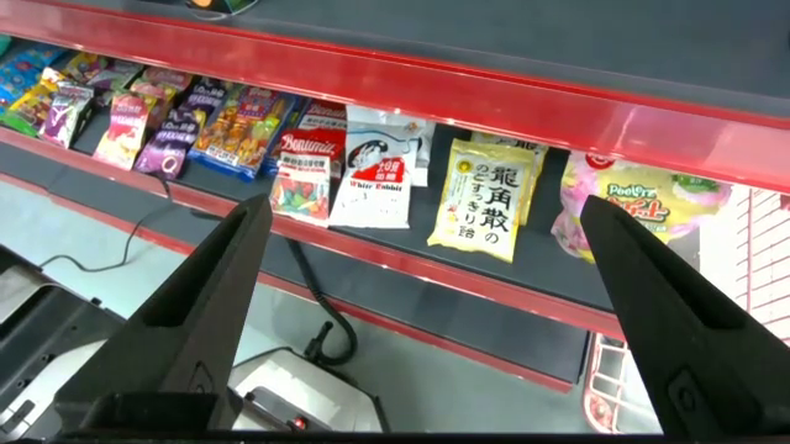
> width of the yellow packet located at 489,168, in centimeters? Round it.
12cm.
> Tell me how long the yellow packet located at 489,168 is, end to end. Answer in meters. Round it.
0.18m.
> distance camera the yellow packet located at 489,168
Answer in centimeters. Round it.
65cm.
